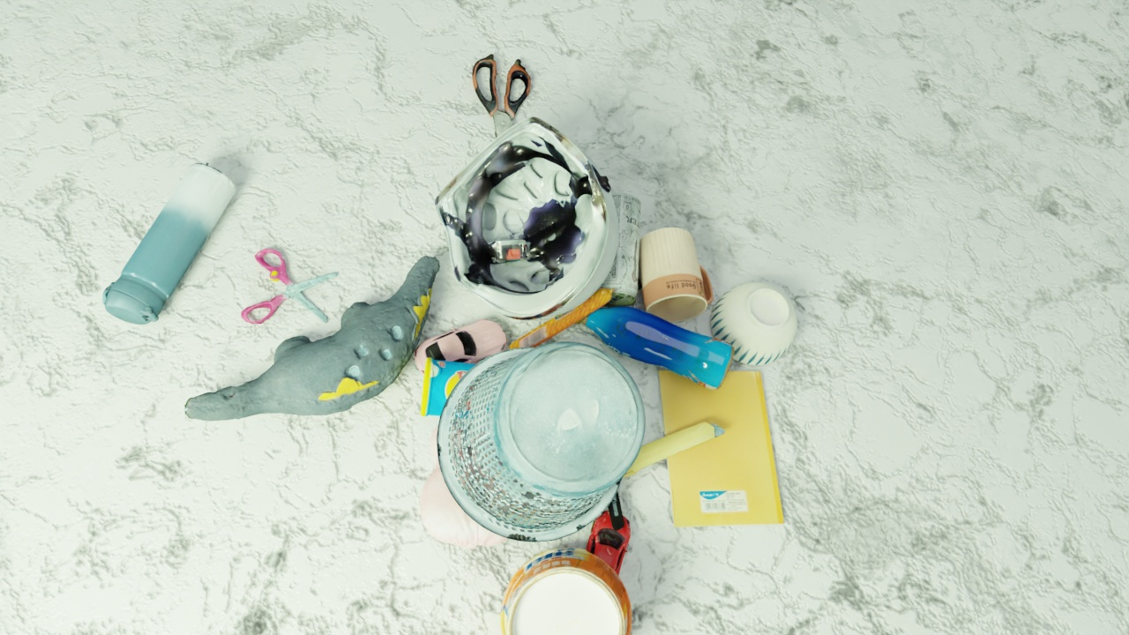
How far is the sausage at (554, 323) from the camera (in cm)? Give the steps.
Edge pixels: (516, 348), (612, 290)
Physical size parallel to the image plane ≈ 14.5 cm
Size in the image = √((612 - 516)² + (348 - 290)²) = 112 px
Focal length ≈ 810 px
Distance = focal length × physical size / size in the image = 810 × 14.5 / 112 = 104.9 cm
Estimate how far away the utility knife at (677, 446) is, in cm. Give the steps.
Edge pixels: (625, 473), (723, 429)
Physical size parallel to the image plane ≈ 13.5 cm
Size in the image = √((723 - 625)² + (473 - 429)²) = 107 px
Distance = focal length × physical size / size in the image = 810 × 13.5 / 107 = 102.2 cm
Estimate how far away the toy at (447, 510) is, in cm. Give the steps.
Edge pixels: (434, 467), (502, 542)
Physical size parallel to the image plane ≈ 12.1 cm
Size in the image = √((502 - 434)² + (542 - 467)²) = 101 px
Distance = focal length × physical size / size in the image = 810 × 12.1 / 101 = 97.0 cm
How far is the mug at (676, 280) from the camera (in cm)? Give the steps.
Edge pixels: (676, 227), (676, 322)
Physical size parallel to the image plane ≈ 13.0 cm
Size in the image = 322 - 227 = 95 px
Distance = focal length × physical size / size in the image = 810 × 13.0 / 95 = 110.8 cm
